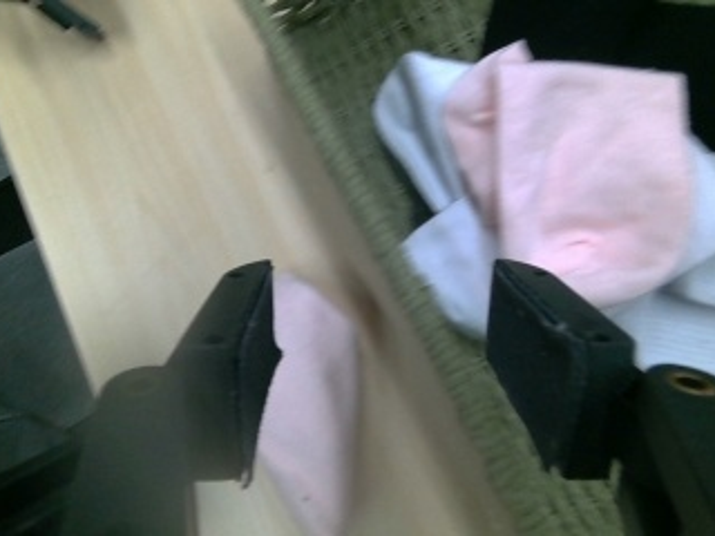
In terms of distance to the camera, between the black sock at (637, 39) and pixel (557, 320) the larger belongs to the black sock at (637, 39).
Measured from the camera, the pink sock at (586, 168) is two hundred ten millimetres away.
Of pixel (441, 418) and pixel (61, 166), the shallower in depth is pixel (441, 418).
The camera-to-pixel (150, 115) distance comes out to two hundred ninety-four millimetres.
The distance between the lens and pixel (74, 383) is three hundred eighty-five millimetres.
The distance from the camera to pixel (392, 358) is two hundred fifty-one millimetres.
